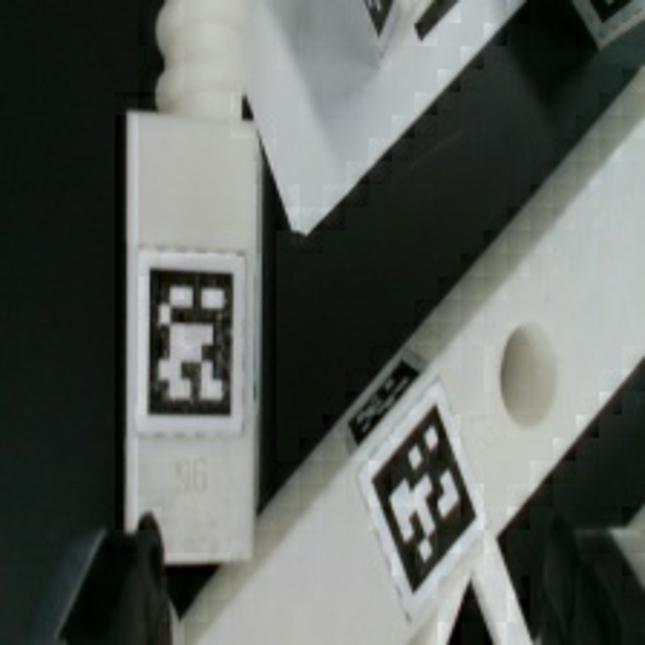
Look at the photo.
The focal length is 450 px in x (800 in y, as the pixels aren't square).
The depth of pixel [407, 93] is 144 mm.
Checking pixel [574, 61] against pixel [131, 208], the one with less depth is pixel [131, 208].
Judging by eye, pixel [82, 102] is 137 mm from the camera.
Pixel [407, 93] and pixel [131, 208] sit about 84 mm from each other.
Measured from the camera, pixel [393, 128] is 144 mm away.
